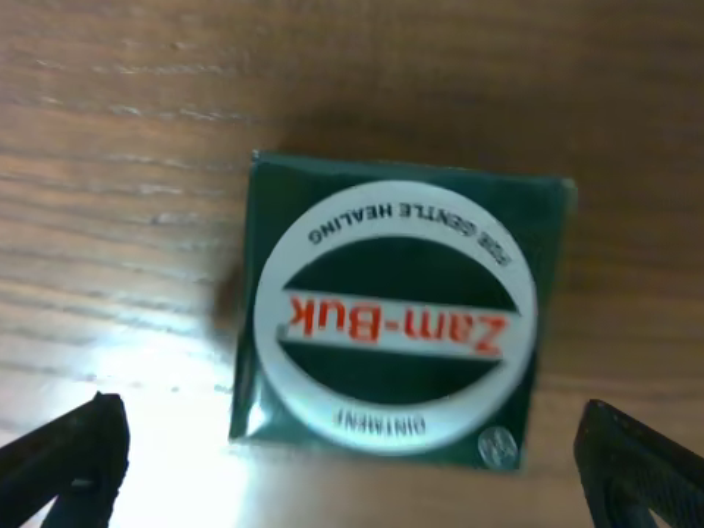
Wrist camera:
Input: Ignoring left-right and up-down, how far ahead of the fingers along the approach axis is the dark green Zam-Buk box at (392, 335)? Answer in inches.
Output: Along the gripper's pointing direction, the dark green Zam-Buk box at (392, 335) lies ahead of the fingertips by 0.3in.
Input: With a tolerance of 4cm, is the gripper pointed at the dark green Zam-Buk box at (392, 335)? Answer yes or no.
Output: yes
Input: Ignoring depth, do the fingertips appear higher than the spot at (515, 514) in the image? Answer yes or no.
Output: Yes.
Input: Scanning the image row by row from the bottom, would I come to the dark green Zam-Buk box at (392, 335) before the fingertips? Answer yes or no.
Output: No.
